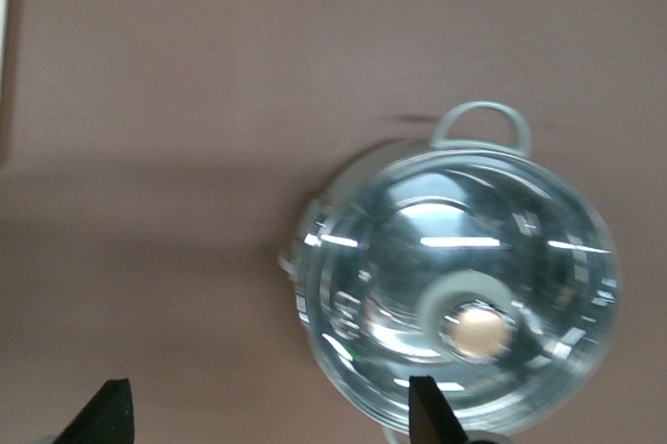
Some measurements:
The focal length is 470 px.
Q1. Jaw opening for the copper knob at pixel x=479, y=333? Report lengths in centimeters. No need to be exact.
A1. 4 cm.

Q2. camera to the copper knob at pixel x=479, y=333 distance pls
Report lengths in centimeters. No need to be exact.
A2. 32 cm.

